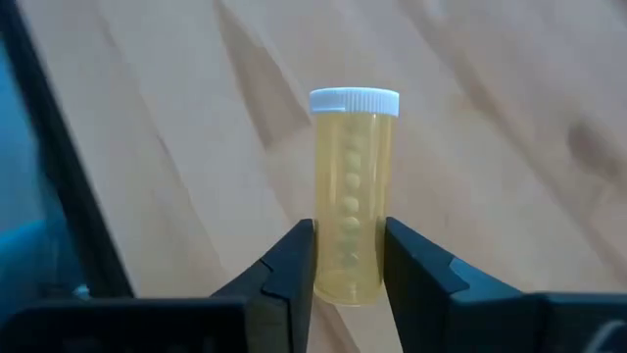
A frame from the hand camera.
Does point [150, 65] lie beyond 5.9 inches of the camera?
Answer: yes
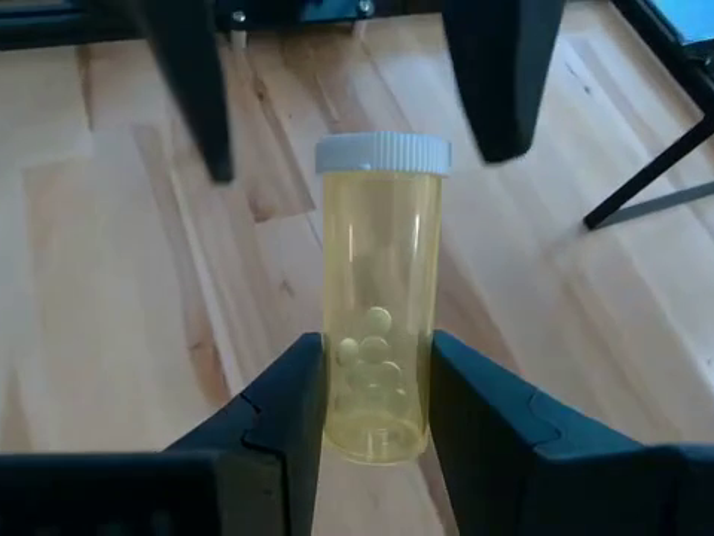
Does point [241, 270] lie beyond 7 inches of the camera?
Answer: yes
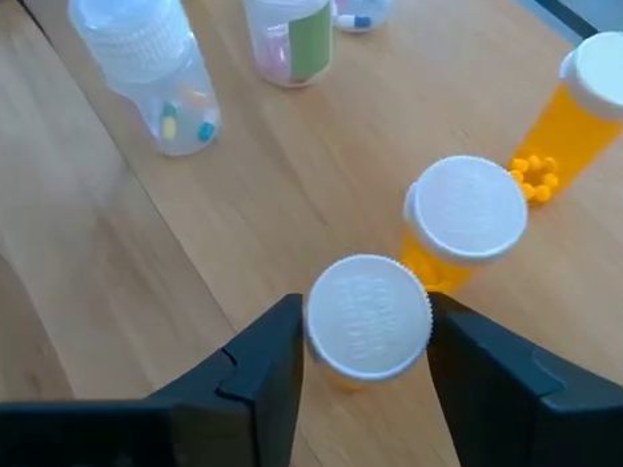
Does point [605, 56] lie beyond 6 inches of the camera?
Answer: no
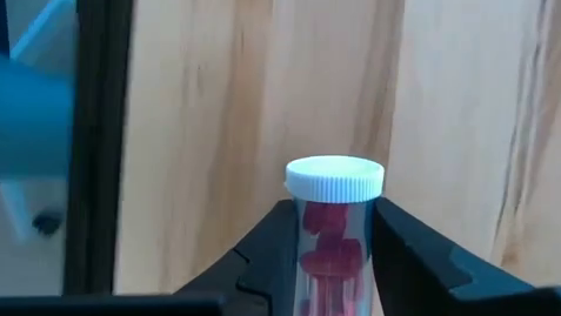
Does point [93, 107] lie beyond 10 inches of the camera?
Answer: no
